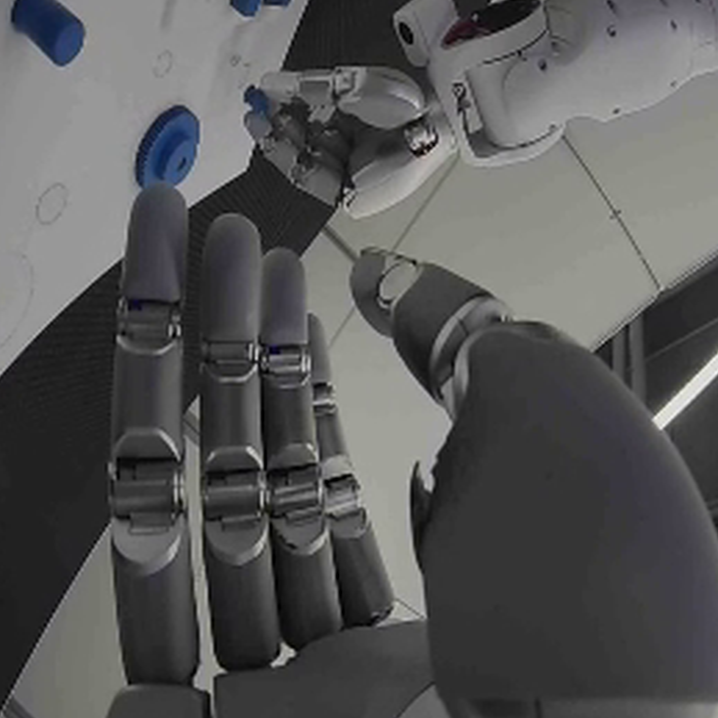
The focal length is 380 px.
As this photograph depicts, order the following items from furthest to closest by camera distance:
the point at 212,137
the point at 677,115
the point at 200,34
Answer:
1. the point at 677,115
2. the point at 212,137
3. the point at 200,34

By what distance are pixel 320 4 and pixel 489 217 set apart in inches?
39.24

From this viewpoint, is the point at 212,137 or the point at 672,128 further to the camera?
the point at 672,128

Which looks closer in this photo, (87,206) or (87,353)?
(87,206)

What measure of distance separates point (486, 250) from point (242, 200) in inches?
37.12

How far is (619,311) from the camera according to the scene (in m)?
1.10

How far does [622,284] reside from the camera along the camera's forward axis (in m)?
1.07

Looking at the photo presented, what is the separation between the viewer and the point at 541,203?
110.4 centimetres

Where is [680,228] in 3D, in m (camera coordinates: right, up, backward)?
(1.059, 0.387, -0.946)

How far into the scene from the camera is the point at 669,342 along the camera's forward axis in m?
2.03

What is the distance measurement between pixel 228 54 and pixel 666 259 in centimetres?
135.7

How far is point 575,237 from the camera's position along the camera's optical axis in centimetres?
109.1

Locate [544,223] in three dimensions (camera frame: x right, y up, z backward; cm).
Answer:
(59.9, 37.2, -111.7)

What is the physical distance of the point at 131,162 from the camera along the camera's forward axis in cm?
23.5

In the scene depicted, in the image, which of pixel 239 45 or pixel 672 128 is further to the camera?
pixel 672 128

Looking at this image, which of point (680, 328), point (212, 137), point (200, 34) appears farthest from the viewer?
point (680, 328)

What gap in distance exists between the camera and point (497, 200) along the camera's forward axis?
3.795 feet

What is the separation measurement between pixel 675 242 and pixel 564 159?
45.2cm

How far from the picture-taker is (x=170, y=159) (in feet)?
0.82

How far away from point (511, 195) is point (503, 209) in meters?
0.05

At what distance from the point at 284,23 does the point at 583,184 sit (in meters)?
1.11

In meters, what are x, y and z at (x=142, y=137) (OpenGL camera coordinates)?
(-0.154, 0.127, -0.230)

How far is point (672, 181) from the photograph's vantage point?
0.92m
